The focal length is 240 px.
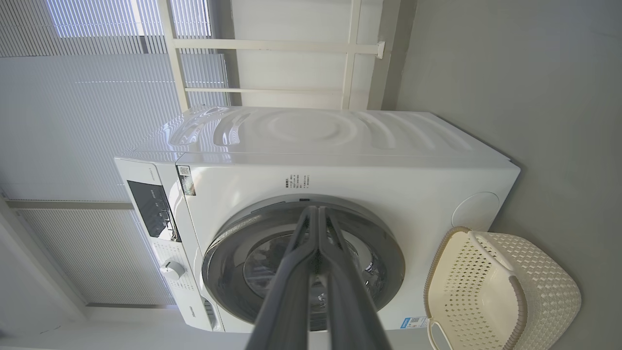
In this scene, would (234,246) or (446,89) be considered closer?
(234,246)

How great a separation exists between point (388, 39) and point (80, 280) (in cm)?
264.2

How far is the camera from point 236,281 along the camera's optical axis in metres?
0.544

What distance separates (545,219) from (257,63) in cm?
110.8

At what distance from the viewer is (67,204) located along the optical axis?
4.685 feet

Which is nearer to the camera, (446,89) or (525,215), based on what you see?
(525,215)

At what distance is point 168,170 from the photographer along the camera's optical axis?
16.78 inches

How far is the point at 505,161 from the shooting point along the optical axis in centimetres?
46.1

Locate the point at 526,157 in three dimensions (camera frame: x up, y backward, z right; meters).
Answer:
(0.032, -0.454, 0.426)

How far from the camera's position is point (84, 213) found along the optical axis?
1.464m

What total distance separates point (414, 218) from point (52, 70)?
1.686 meters

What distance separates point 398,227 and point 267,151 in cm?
31.7

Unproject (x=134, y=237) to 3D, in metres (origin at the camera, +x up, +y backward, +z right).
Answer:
(-0.425, -1.551, -1.168)

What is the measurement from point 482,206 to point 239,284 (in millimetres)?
559

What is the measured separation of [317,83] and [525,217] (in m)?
0.923

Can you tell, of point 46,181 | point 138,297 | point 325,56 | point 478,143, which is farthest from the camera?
point 138,297

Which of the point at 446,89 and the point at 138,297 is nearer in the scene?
the point at 446,89

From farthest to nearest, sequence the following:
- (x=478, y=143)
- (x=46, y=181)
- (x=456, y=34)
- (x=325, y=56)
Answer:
(x=46, y=181) > (x=325, y=56) > (x=456, y=34) > (x=478, y=143)

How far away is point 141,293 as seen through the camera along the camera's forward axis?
1825 millimetres

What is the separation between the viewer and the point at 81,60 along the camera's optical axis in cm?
106.1

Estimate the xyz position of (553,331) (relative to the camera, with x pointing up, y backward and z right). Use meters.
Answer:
(-0.225, -0.317, 0.348)

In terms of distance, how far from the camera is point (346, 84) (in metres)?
1.065

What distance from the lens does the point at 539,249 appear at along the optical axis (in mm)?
396
